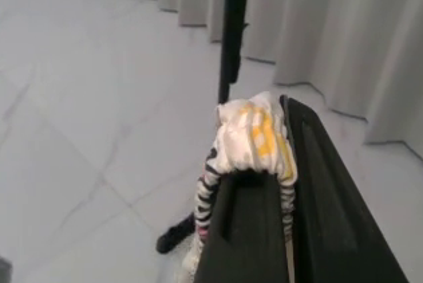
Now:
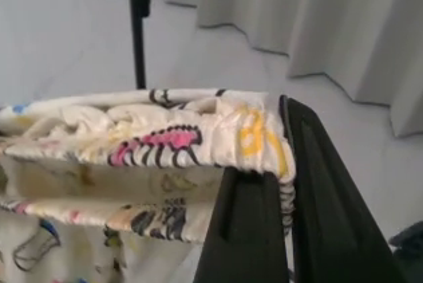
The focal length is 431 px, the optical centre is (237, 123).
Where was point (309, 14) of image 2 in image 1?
[394, 82]
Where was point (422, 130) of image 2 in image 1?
out of view
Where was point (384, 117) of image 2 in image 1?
out of view
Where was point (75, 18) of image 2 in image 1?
[158, 68]
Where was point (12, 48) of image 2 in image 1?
[98, 95]
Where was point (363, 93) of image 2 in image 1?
out of view
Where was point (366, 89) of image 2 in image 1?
out of view
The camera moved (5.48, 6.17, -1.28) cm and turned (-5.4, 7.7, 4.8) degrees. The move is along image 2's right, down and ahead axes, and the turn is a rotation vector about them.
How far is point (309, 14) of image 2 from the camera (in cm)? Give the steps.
In image 1: (394, 82)
Lens distortion: small
Corrected for the turn = (394, 82) rotated by (5.4, -7.7, -4.8) degrees = (327, 32)
Shift in x = 327 - 309 = 18 px
Pixels from centre = 327 - 237 = 90 px
Depth = (focal length * move right - pixels from centre * move ahead) / shift = (431 * 5.48 - 90 * (-1.28)) / 18 = (2361.88 - (-115.2)) / 18 = 2477.08 / 18 = 137.6 cm
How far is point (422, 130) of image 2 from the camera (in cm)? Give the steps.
In image 1: out of view, so can't triangulate
Depth: about 136.8 cm
